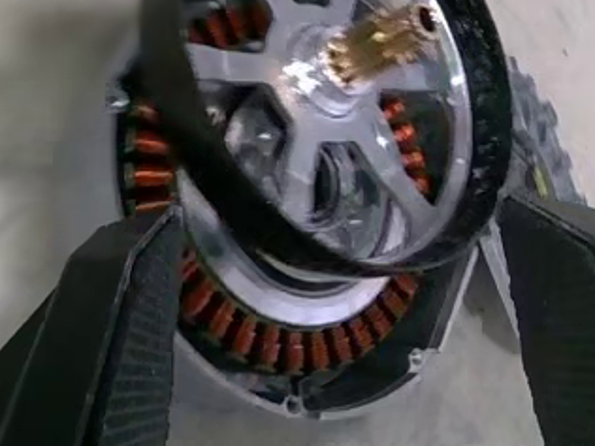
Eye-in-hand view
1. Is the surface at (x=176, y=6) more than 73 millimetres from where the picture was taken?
Yes.
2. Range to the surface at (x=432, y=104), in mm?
155 millimetres.
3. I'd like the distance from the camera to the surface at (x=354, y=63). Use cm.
13.9 centimetres.
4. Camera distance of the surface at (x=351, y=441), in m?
0.166 metres.
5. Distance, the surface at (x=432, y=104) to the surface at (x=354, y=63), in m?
0.024 metres.
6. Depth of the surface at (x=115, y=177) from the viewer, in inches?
4.9 inches.
